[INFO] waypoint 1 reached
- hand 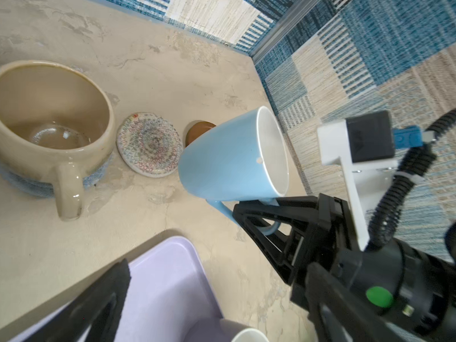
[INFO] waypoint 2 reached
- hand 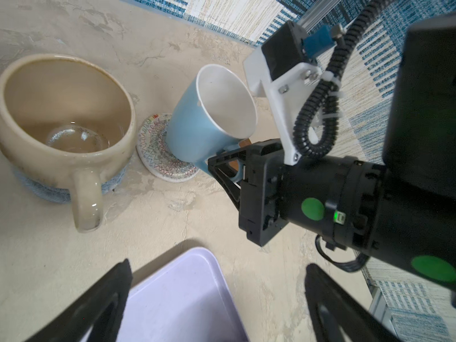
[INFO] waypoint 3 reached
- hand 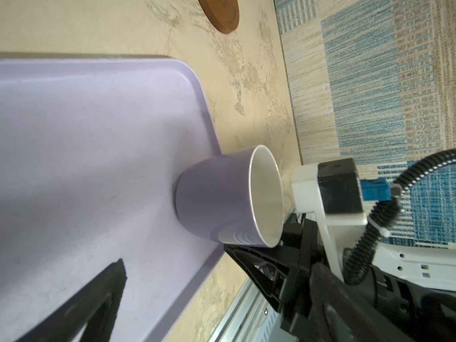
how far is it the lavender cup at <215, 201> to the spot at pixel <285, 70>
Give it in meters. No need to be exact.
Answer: ~0.52 meters
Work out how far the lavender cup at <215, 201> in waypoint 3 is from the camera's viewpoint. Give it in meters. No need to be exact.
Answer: ~0.17 meters
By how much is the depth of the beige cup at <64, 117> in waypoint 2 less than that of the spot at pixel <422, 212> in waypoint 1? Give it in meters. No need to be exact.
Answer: 0.29 meters
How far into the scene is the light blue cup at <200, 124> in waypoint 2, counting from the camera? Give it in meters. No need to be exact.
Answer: ~0.18 meters
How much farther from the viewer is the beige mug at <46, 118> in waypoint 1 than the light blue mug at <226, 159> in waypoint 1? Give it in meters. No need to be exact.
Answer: ~0.03 meters
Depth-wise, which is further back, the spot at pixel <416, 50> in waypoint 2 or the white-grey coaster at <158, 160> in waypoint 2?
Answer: the white-grey coaster at <158, 160> in waypoint 2
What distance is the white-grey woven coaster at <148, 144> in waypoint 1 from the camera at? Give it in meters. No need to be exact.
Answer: ~0.30 meters
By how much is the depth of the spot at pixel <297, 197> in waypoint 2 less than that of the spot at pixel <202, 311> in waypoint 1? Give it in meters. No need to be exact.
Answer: 0.14 meters
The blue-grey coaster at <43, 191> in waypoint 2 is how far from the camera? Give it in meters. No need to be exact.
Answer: ~0.18 meters
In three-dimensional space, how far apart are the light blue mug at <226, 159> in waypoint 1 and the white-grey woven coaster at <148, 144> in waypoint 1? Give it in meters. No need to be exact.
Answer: ~0.18 meters
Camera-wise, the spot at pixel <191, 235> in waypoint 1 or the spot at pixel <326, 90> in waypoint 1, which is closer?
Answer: the spot at pixel <191, 235> in waypoint 1
